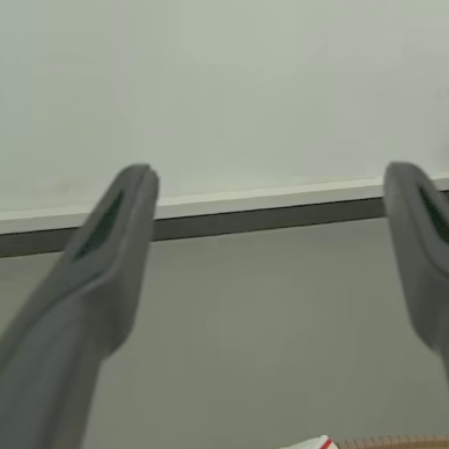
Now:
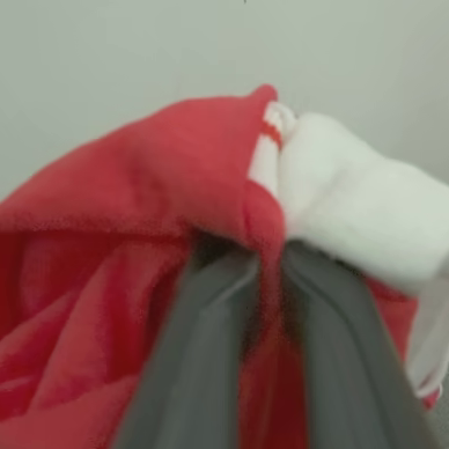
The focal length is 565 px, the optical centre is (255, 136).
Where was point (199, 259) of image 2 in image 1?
moved
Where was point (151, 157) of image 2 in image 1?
moved
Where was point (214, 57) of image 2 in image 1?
out of view
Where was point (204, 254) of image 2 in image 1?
moved
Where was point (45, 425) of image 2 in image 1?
moved
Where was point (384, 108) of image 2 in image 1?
out of view
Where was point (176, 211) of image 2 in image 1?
moved
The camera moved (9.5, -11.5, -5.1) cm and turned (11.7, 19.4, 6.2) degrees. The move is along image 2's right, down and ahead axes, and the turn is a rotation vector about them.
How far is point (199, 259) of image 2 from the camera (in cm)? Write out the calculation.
In image 1: it moved, so can't triangulate
Estimated depth ≈ 8.8 cm
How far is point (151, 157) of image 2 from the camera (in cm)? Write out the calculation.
In image 1: it moved, so can't triangulate
Estimated depth ≈ 9.3 cm
